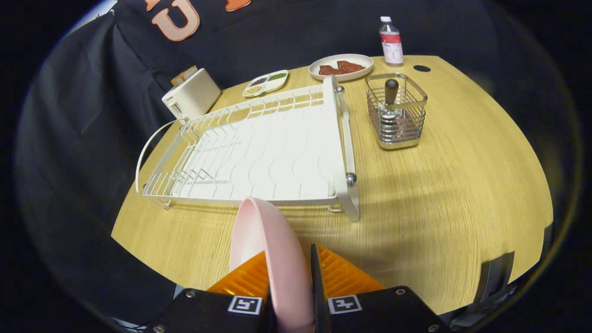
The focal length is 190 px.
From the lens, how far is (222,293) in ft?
0.216

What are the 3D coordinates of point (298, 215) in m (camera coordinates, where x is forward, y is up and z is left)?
(0.258, -0.077, -0.003)

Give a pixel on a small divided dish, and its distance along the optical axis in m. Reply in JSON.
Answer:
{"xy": [265, 83], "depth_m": 0.556}

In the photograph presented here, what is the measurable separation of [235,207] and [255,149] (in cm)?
13.5

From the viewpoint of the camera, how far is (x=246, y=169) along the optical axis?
1.139ft

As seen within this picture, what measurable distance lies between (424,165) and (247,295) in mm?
266

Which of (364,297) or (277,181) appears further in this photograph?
(277,181)

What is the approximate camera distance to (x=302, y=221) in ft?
0.823

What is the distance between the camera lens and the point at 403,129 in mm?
235

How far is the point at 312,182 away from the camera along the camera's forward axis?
0.917 ft

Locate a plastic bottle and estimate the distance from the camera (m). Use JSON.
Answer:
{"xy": [391, 41], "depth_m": 0.361}

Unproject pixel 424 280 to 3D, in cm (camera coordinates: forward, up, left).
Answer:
(14.4, -14.6, -14.4)

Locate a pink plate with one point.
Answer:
[272, 255]

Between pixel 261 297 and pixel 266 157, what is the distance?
293 mm

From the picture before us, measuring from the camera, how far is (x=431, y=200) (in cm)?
19.7

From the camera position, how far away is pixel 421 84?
34.1 cm

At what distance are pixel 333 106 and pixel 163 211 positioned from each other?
441 mm

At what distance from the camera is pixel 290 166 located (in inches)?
12.33

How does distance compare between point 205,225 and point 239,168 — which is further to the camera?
point 239,168

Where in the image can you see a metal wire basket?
(397, 111)

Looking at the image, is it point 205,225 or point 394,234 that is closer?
point 394,234

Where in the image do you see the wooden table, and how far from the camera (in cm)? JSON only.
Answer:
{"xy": [442, 202], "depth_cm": 18.9}

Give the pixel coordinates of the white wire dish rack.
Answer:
[259,151]
